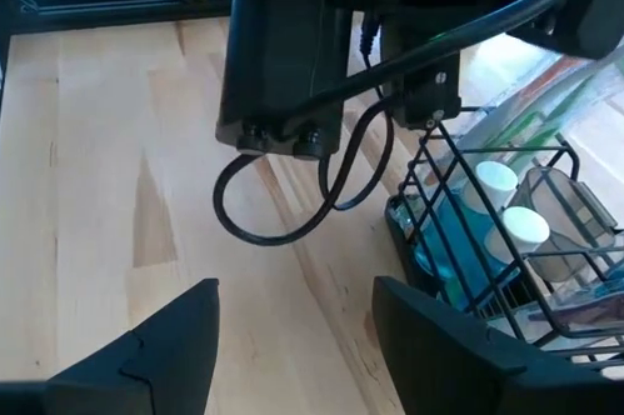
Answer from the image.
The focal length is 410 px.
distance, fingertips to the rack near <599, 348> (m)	0.167
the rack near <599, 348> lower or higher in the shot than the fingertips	lower
